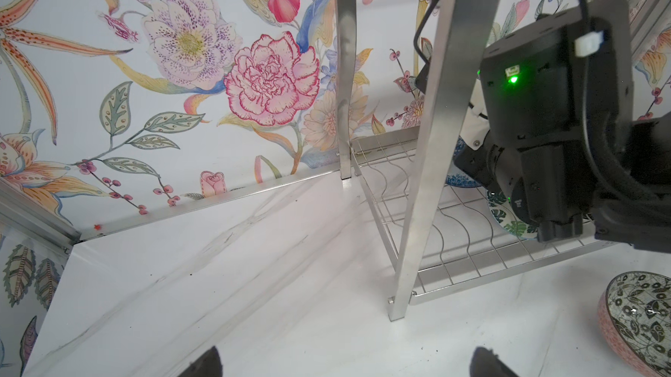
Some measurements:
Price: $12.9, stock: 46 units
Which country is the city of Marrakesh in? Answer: Marrakesh is in Morocco.
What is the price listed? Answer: $12.9
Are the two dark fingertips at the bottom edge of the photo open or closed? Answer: Open, spread wide apart.
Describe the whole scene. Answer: A metal wire rack stands on a white, marble-patterned surface, with colorful floral panels behind it. A black robotic device with a green light reaches into the rack near some patterned dishes. A patterned bowl sits on the surface at the right.
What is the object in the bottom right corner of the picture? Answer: It is a bowl with a leafy pattern inside and a pinkish outside.
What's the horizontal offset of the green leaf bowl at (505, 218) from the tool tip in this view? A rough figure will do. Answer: right: 243 millimetres
